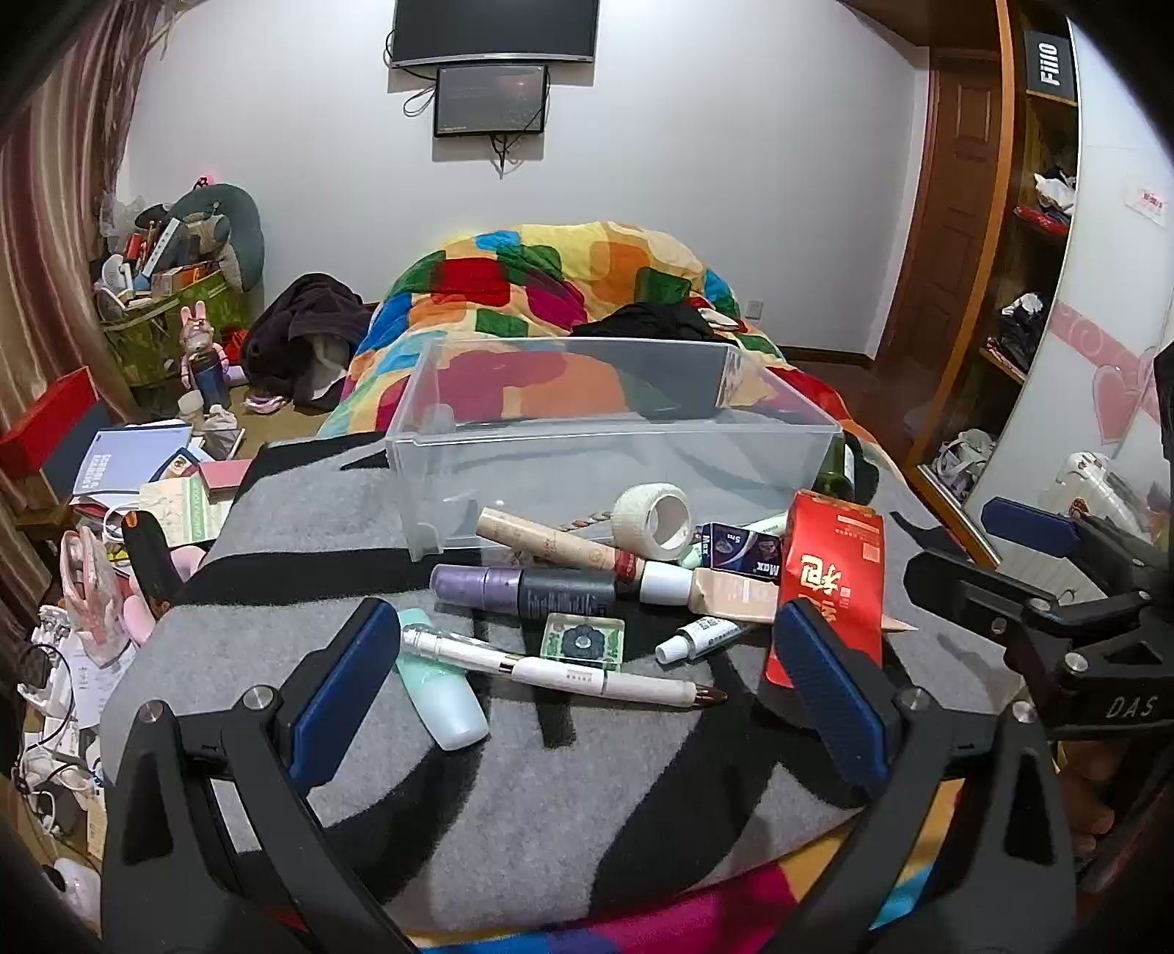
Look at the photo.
the tape how wide
=> Close to 4.3 cm.
What's the depth of the beige tube at (552, 544) in this frame?
=> The depth is 21.0 cm.
what depth is the tape at
=> I'd say 21.0 cm.
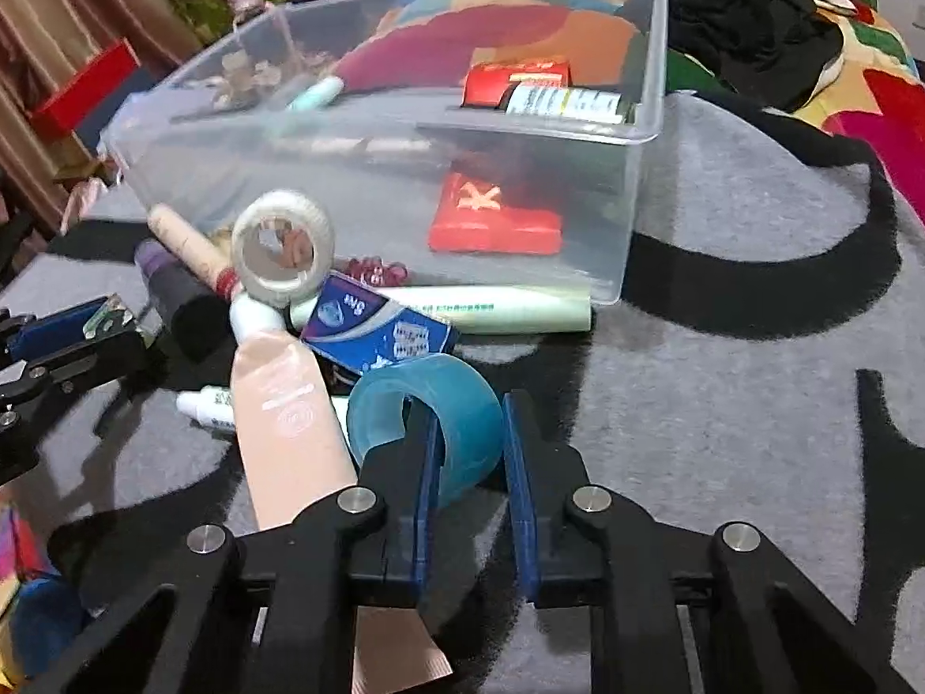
the pale green tube how wide
=> Close to 1.6 cm.
What's the depth of the pale green tube in this frame?
=> The depth is 15.6 cm.
